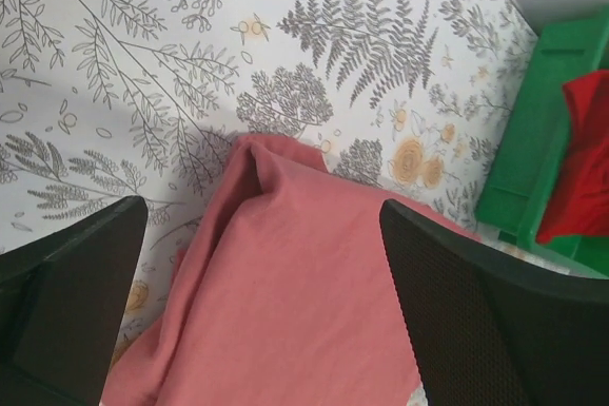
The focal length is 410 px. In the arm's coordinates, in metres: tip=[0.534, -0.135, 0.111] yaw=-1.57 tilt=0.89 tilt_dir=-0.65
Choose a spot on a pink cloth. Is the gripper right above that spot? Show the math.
Pink cloth: at (282, 315)
Going straight down, the gripper lands at: (160, 162)
Error right in the image ≈ 0.061 m
Error up in the image ≈ -0.099 m
Image right, in the arm's axes = (cos(yaw), sin(yaw)) = (cos(-1.57), sin(-1.57)) = (0.001, -1.000)
Image up, in the arm's axes = (-sin(yaw), cos(yaw)) = (1.000, 0.001)
Move = error right × image right + error up × image up = 0.061 × (0.001, -1.000) + (-0.099) × (1.000, 0.001) = (-0.099, -0.061) m
New position = tip + move = (0.534, -0.135) + (-0.099, -0.061) = (0.435, -0.196) m
Distance to move = √((-0.099)² + (-0.061)²) = 0.116 m
Lined up (within 0.02 m)? 0.116 ≥ 0.02, so no
